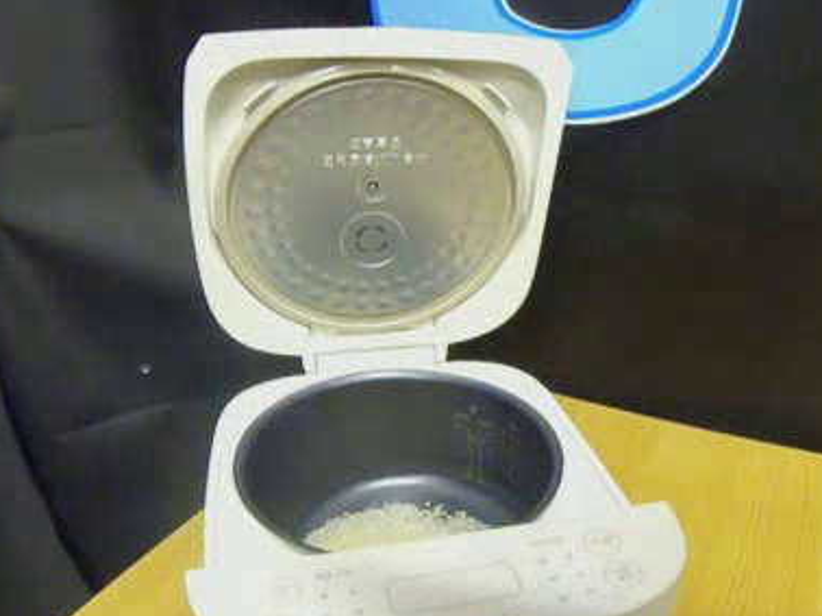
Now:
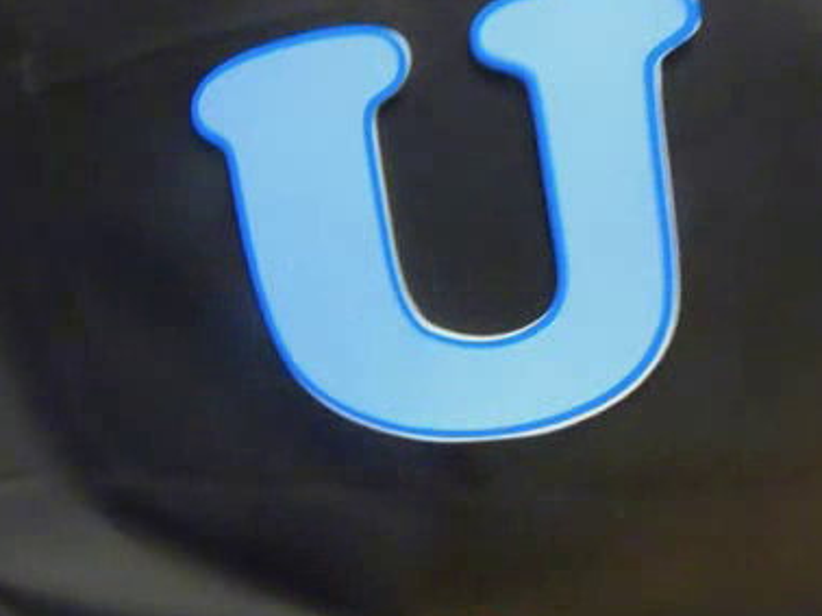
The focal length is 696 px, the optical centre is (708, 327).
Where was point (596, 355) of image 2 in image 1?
[648, 65]
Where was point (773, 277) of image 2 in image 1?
[819, 45]
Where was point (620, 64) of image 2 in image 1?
out of view
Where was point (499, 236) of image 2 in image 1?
out of view
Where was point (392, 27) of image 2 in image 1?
out of view
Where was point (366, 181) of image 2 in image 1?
out of view
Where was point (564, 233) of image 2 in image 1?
out of view
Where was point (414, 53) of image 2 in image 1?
out of view
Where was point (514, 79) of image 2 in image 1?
out of view
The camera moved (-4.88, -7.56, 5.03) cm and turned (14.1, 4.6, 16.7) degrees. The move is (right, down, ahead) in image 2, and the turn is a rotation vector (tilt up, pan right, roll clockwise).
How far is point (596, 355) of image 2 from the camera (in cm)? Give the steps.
Match in image 1: (648, 65)
Lens distortion: too large to triangulate
Depth ~ 42.7 cm
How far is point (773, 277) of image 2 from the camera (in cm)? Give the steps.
Match in image 1: (819, 45)
Lens distortion: too large to triangulate
Depth ~ 41.5 cm
